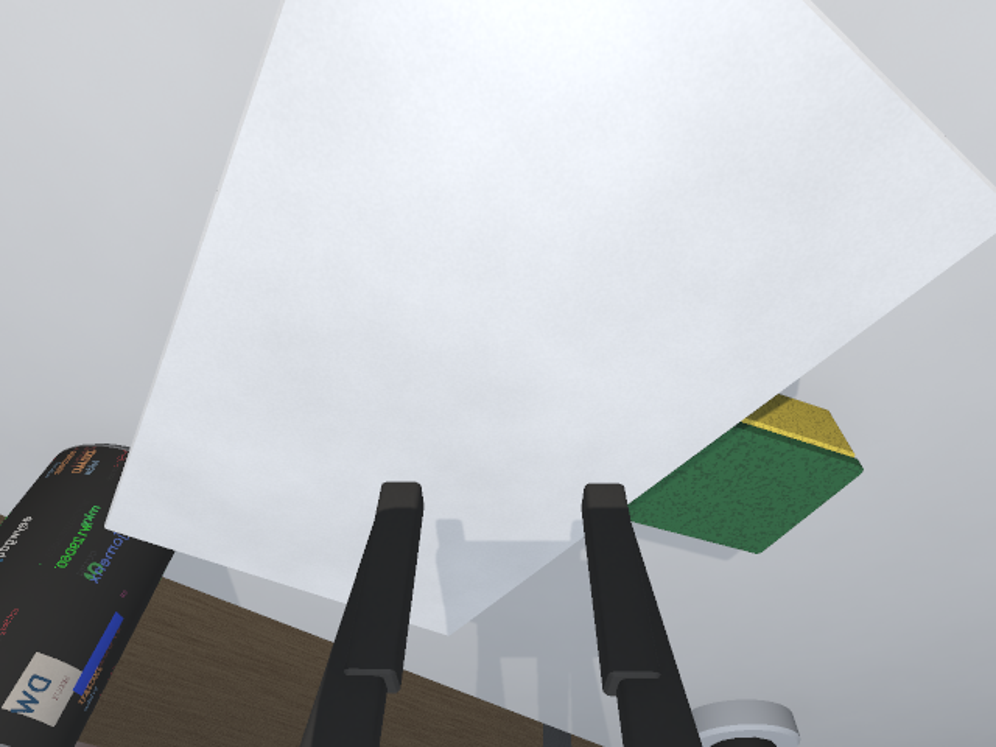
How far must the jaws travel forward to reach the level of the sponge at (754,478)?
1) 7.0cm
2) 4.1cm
1) 7.0cm
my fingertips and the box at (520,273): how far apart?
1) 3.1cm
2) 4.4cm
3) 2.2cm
2) 4.4cm
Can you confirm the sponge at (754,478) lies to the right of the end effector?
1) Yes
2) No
1) Yes
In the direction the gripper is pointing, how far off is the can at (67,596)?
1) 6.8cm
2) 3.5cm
2) 3.5cm
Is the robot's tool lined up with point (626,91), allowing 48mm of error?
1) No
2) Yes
1) No
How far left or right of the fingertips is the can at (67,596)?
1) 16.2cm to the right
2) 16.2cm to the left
2) 16.2cm to the left
